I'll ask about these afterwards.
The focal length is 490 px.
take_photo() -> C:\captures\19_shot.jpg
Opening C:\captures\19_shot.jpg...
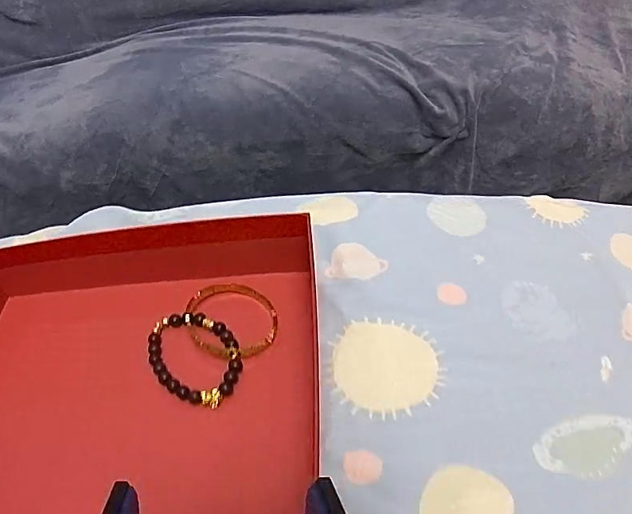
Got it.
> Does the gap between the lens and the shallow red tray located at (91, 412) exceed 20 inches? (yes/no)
no
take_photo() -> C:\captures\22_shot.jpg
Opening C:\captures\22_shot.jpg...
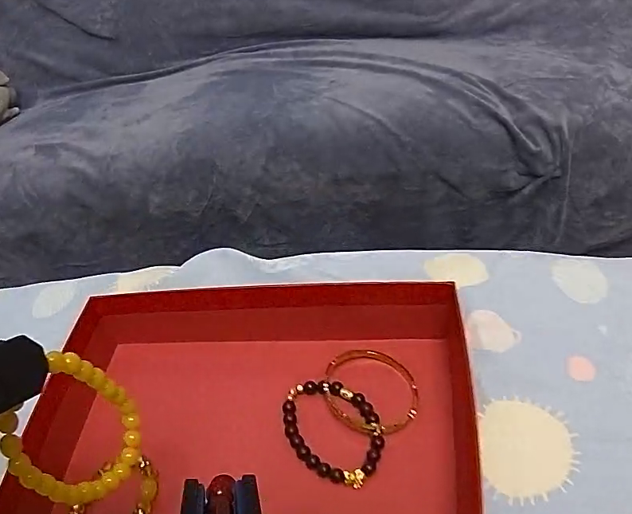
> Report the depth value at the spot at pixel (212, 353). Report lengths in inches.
roughly 12.7 inches
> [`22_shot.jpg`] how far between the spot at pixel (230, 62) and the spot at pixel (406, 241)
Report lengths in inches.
roughly 20.2 inches
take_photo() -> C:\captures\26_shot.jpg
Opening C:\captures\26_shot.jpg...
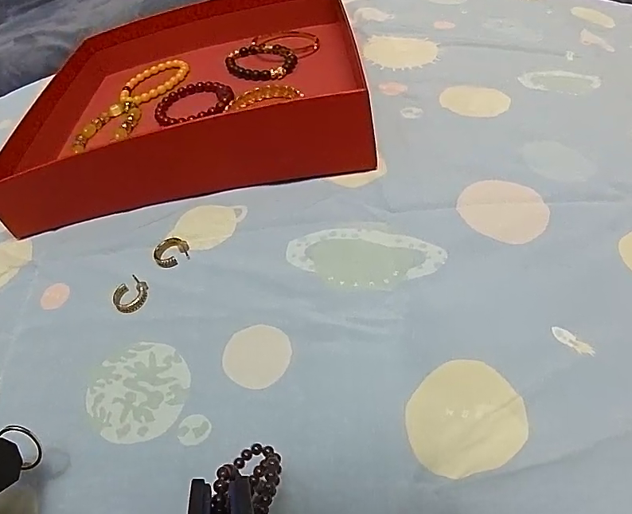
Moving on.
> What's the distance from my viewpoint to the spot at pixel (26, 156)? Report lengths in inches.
roughly 12.3 inches
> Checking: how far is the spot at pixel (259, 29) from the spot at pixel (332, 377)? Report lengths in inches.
roughly 14.2 inches
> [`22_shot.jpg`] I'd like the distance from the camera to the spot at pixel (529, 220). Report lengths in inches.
roughly 31.0 inches
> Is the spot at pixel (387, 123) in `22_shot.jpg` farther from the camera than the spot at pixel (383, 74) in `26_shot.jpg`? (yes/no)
yes
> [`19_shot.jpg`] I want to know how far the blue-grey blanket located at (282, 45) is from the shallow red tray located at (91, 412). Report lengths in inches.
roughly 28.9 inches
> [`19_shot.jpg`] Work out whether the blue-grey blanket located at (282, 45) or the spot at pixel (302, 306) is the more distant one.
the blue-grey blanket located at (282, 45)
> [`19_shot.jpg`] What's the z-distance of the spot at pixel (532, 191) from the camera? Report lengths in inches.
roughly 33.2 inches
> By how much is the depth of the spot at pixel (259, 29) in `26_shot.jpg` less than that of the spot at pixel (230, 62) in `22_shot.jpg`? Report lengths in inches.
21.3 inches
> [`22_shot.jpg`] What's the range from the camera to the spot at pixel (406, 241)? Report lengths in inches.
roughly 33.2 inches
